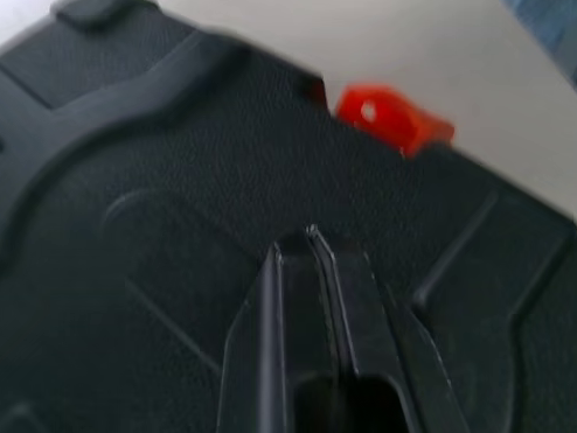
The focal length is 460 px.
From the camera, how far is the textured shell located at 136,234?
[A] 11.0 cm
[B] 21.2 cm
A
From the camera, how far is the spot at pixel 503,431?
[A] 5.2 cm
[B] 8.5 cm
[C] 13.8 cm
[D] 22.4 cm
B
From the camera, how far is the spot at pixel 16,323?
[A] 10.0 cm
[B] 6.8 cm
A
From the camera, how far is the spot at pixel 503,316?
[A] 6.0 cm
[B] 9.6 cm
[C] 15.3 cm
B
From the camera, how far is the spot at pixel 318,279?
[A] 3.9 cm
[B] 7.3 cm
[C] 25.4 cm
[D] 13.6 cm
B
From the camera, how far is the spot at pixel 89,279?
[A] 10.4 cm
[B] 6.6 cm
A
